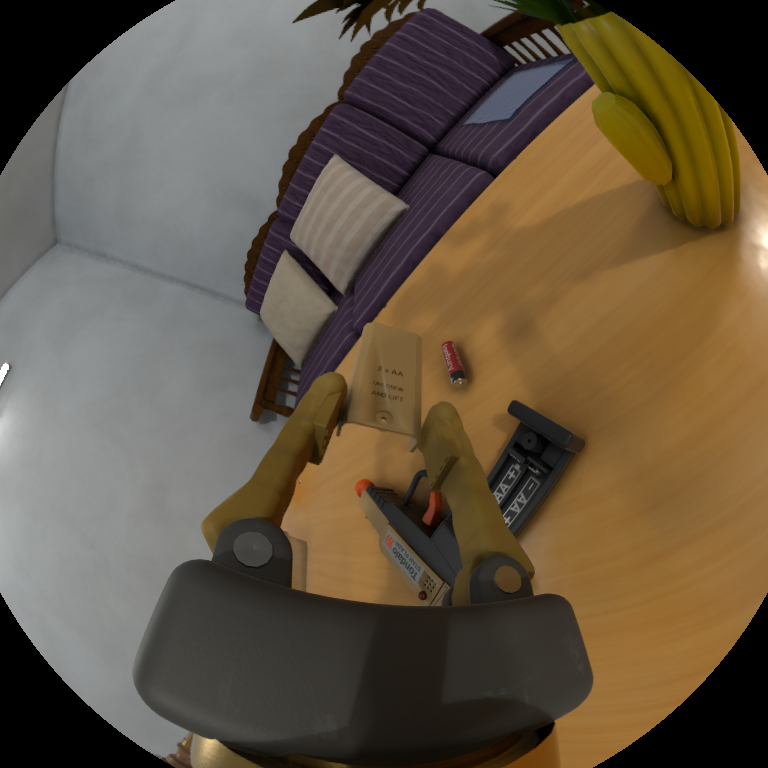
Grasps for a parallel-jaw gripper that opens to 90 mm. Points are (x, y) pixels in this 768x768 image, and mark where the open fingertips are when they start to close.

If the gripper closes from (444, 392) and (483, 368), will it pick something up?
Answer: Yes

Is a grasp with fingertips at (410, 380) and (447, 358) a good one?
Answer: No

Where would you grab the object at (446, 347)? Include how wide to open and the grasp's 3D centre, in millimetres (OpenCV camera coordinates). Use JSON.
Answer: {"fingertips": [[446, 374], [471, 354]], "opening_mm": 34, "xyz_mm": [69, -18, 238]}

